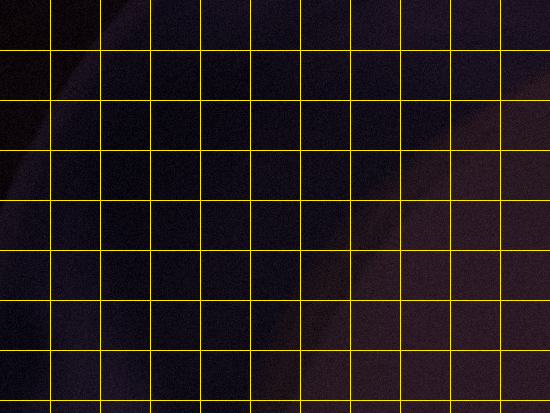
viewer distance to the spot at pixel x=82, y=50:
15.5 centimetres
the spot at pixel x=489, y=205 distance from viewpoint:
15.4 centimetres
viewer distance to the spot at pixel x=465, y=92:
16.6 centimetres
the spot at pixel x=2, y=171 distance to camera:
15.3 centimetres
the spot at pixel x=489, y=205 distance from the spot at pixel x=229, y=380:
5.4 centimetres
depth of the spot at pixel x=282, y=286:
16.0 centimetres
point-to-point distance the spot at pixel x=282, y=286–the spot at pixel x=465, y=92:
4.8 centimetres
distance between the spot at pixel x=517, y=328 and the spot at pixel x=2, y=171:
9.5 centimetres
